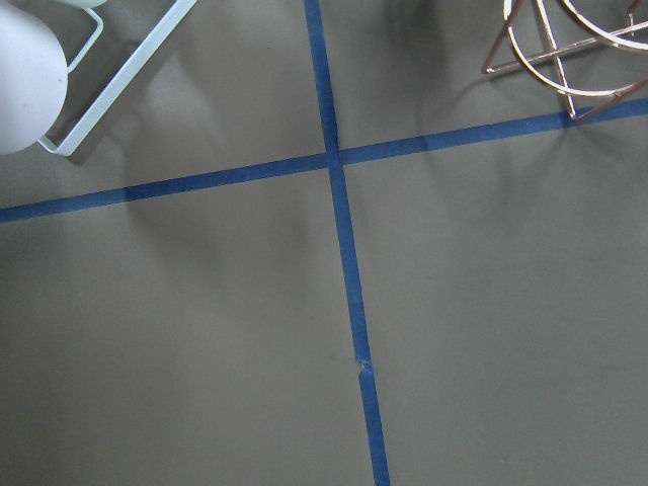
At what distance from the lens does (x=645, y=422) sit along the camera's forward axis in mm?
282

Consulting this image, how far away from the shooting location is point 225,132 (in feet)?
1.022

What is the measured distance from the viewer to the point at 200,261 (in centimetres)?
31.5

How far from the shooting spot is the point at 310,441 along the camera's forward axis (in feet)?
1.010

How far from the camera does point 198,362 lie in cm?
31.7

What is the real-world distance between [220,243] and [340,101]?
12.1 centimetres

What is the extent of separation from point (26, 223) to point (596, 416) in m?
0.397

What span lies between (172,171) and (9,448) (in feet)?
0.761

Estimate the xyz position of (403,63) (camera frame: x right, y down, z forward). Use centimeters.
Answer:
(5.0, -11.5, 29.6)

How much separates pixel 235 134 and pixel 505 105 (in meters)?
0.172

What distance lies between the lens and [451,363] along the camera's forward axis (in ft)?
0.971

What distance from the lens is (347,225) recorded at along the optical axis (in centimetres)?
30.3

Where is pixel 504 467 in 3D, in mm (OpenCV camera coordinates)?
(112, 138, 293)

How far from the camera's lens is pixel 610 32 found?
0.281 m

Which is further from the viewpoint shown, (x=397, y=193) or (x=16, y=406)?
(x=16, y=406)

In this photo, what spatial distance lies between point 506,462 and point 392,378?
0.087m

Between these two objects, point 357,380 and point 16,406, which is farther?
point 16,406

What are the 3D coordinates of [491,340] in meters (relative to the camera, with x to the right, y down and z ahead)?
(0.104, 0.059, 0.293)

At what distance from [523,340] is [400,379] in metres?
0.080

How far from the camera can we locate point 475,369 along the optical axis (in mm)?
294

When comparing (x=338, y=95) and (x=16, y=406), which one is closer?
(x=338, y=95)
